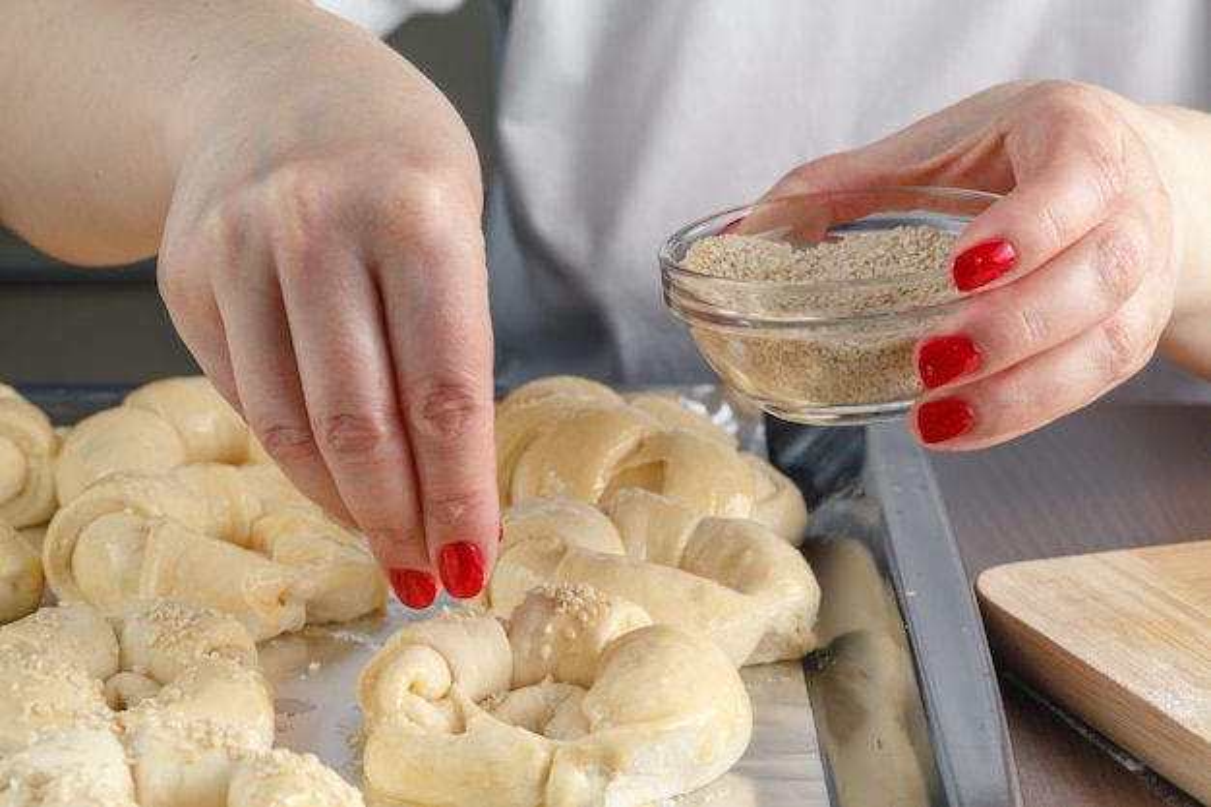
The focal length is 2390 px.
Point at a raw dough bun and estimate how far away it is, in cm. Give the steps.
Position in the image: (664, 569)
Opposite edges: (505, 531), (819, 604)
Apparent size = sqrt((819 - 505)^2 + (604 - 531)^2) = 322 px
Actual size: about 7.9 cm
Distance from the camera = focal length * actual size / apparent size = 2390 * 7.9 / 322 = 58.6 cm
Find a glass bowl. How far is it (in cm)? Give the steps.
Position in the image: (819, 297)
Opposite edges: (687, 324), (997, 196)
Apparent size = sqrt((997 - 687)^2 + (324 - 196)^2) = 335 px
Actual size: about 7.6 cm
Distance from the camera = focal length * actual size / apparent size = 2390 * 7.6 / 335 = 54.2 cm
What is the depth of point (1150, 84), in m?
0.76
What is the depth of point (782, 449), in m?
0.69
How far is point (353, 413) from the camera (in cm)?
45.3
